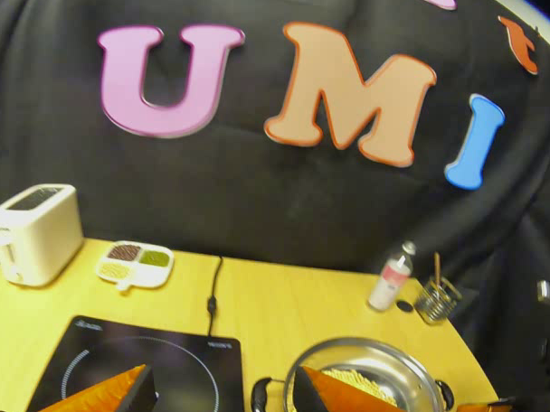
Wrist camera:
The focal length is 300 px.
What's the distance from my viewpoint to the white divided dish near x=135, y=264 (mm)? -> 534
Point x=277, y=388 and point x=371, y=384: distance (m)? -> 0.151
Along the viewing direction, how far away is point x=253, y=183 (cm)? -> 60.0
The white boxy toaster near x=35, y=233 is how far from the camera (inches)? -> 14.4
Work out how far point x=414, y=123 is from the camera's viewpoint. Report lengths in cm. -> 58.8
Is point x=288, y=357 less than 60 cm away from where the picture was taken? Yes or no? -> yes
